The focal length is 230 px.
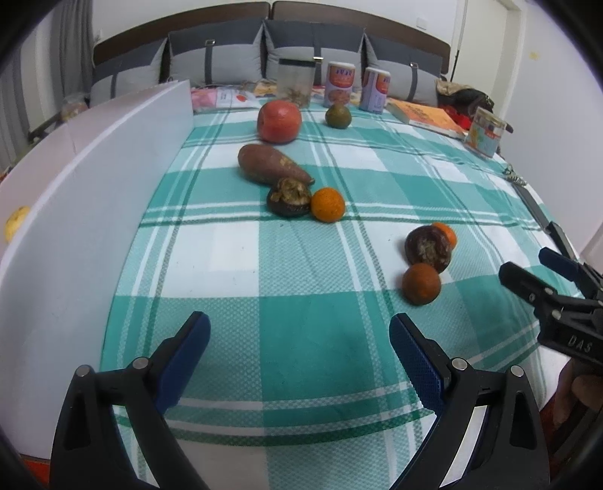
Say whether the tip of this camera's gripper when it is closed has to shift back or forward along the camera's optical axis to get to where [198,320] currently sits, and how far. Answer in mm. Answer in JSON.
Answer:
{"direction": "back", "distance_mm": 32}

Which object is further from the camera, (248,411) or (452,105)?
(452,105)

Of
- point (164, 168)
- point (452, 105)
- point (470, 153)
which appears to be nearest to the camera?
point (164, 168)

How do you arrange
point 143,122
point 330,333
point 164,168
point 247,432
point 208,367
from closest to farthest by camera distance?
1. point 247,432
2. point 208,367
3. point 330,333
4. point 143,122
5. point 164,168

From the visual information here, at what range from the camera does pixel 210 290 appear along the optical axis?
158 mm

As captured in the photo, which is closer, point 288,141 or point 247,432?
point 247,432

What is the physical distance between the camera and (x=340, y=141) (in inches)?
13.41

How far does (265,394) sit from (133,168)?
222mm

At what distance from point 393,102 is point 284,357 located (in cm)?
66.9

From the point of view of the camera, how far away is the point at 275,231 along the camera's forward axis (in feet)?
0.656

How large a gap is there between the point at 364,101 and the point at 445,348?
1.848 ft

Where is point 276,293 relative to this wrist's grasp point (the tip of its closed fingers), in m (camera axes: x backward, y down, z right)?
(-0.030, -0.004, -0.015)

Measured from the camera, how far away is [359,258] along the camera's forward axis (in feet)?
0.613

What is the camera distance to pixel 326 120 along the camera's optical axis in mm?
379

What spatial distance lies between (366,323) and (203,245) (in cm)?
14.1

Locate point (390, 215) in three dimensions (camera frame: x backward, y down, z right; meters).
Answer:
(-0.227, -0.035, 0.095)

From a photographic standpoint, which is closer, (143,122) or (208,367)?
(208,367)

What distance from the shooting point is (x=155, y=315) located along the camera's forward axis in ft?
0.458

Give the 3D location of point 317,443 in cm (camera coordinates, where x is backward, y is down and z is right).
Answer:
(-9.7, 10.8, 1.0)

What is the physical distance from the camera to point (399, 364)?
5.10 inches

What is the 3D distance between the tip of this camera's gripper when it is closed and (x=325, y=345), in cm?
3.2

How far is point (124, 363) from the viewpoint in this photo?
0.366 ft

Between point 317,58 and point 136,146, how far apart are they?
1232 millimetres

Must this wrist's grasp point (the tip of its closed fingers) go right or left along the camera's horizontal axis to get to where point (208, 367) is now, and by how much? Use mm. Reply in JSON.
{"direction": "left", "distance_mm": 55}

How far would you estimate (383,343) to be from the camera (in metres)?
0.140

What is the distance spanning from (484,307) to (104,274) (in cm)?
32.4

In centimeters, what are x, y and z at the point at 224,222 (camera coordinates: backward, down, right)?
(-20.3, -2.5, -6.7)
